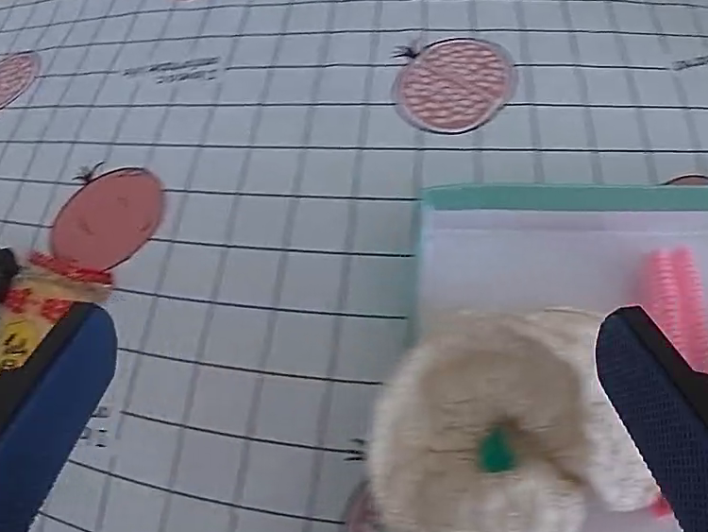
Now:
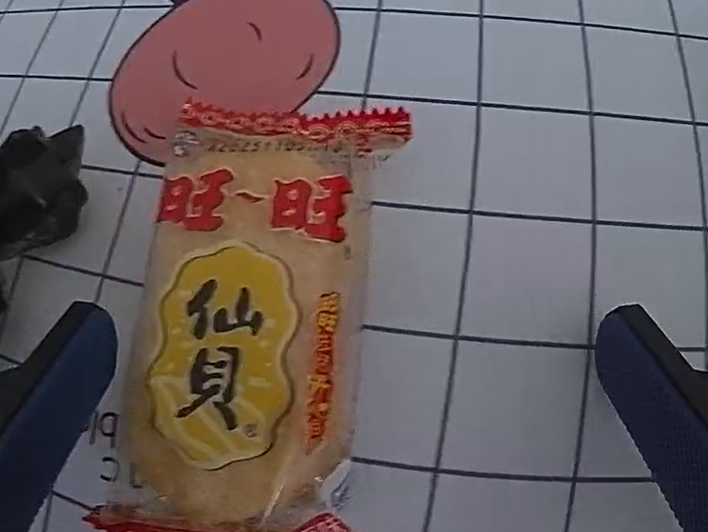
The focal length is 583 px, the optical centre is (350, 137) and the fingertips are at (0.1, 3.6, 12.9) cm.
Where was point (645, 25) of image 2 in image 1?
[333, 193]
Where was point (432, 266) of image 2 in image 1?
[186, 330]
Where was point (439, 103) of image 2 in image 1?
[206, 245]
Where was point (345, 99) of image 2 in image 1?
[161, 244]
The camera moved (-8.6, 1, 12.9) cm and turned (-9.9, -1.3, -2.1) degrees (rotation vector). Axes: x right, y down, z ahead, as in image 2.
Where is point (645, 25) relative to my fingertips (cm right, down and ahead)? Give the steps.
In image 1: (333, 193)
Lens distortion: too large to triangulate
Depth ~ 15.0 cm
Right of the camera ~ 8.5 cm
Down from the camera ~ -3.2 cm
From the fingertips = (right, down, depth) - fingertips = (8.5, -3.2, 15.0) - (0.1, 3.6, 12.9) = (8.4, -6.8, 2.1) cm
Between the fingers? no
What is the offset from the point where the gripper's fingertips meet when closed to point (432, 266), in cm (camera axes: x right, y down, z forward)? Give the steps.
In image 1: (186, 330)
Lens distortion: too large to triangulate
Depth ~ 12.7 cm
Right of the camera = (x - centre x) * depth / focal length = (432 - 350) * 12.7 / 583 = 1.8 cm
Down from the camera = (y - centre y) * depth / focal length = (266 - 137) * 12.7 / 583 = 2.8 cm
From the fingertips = (right, down, depth) - fingertips = (1.8, 2.8, 12.7) - (0.1, 3.6, 12.9) = (1.7, -0.8, -0.2) cm
Between the fingers? yes
